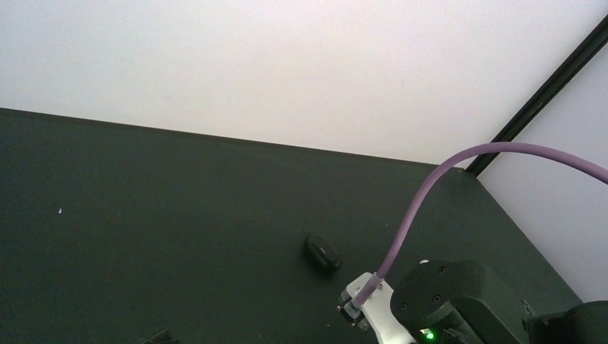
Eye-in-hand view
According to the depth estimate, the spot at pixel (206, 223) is 45.1 centimeters from the camera.
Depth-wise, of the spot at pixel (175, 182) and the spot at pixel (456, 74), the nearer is the spot at pixel (175, 182).
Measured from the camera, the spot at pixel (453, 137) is 81.1 centimeters away.
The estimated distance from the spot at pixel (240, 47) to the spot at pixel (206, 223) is 29.2 centimeters.
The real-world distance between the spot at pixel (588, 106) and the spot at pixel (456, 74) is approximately 31.4 centimeters.
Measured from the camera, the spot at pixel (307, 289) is 43.1 centimeters away.
